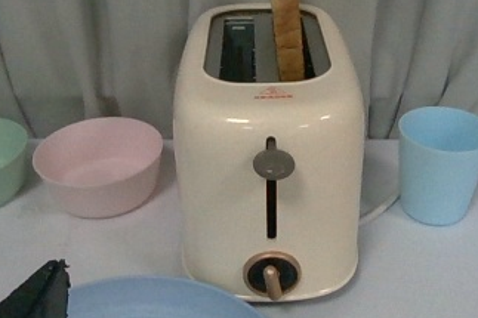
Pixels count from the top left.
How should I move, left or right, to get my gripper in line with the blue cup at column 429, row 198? From what I can see, right.
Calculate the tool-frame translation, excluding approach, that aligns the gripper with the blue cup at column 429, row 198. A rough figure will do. Shift 15 cm right and 23 cm down.
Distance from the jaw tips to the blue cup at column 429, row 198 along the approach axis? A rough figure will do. 32 cm more.
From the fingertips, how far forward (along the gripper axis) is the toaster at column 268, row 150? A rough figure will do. About 22 cm along the axis.
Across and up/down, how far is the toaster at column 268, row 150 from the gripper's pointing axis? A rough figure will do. Go 1 cm right and 12 cm down.
